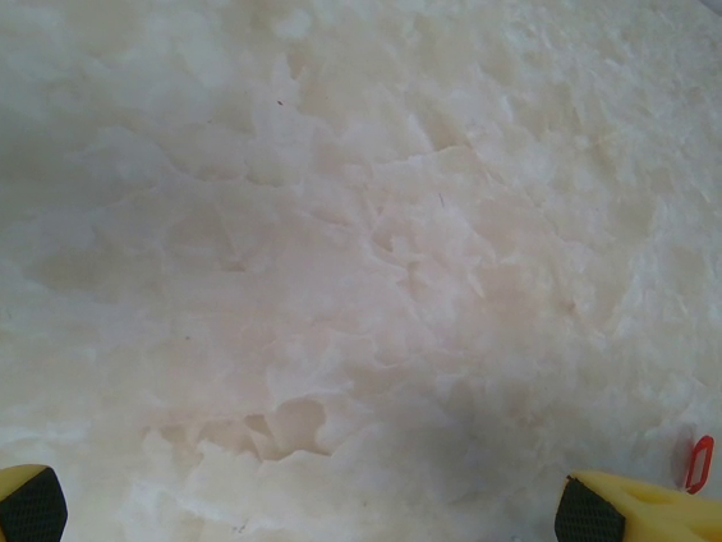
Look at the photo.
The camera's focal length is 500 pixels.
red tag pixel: (699, 464)
